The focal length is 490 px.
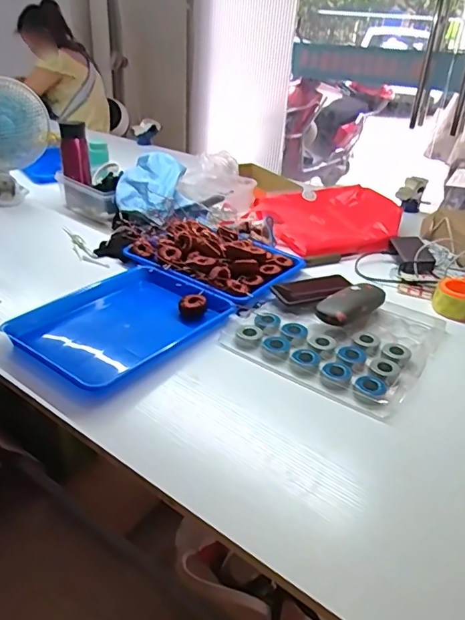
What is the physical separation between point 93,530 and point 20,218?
0.818 meters

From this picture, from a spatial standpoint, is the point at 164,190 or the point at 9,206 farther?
the point at 9,206

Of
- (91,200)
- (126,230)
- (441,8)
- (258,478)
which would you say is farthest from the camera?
(441,8)

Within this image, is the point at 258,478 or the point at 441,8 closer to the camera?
the point at 258,478

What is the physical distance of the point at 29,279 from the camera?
1.401 m

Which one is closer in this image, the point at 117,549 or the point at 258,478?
the point at 258,478

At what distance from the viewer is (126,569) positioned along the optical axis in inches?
45.79

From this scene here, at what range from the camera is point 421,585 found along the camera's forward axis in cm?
50.2

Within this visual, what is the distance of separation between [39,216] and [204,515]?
3.361 feet

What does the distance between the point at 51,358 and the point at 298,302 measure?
0.443 m

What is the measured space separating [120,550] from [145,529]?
73 millimetres

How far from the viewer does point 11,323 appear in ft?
2.560

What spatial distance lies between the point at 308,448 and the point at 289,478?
0.055m

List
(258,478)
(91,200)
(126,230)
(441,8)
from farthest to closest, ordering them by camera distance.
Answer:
1. (441,8)
2. (91,200)
3. (126,230)
4. (258,478)

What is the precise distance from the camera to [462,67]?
97.65 inches

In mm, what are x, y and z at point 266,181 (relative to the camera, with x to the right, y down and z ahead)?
(105, -391, 1505)

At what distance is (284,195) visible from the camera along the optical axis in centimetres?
130.7

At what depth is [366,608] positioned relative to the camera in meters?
0.505

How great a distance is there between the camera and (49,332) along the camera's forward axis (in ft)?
2.735

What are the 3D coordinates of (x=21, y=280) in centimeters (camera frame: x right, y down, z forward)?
(-59.3, -8.1, 138.6)

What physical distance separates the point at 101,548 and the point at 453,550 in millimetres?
923

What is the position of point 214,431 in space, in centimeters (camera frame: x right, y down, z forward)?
(-2.3, 16.0, 65.5)

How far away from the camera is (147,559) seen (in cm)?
117.9
